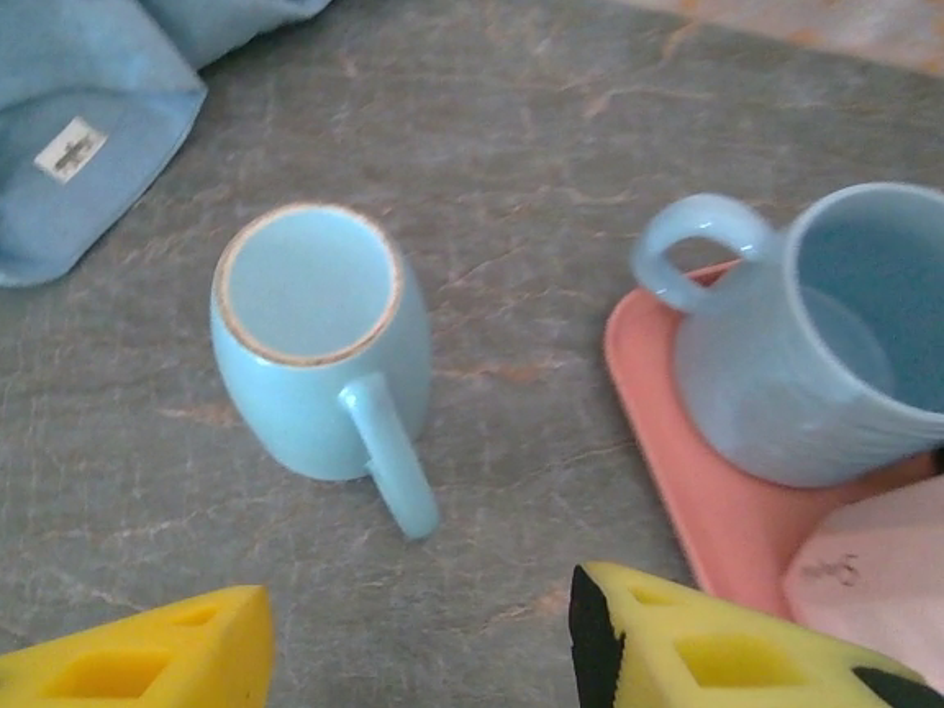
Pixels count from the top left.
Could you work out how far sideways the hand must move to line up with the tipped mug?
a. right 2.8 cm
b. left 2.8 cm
b.
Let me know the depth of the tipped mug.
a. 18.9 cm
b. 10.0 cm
a.
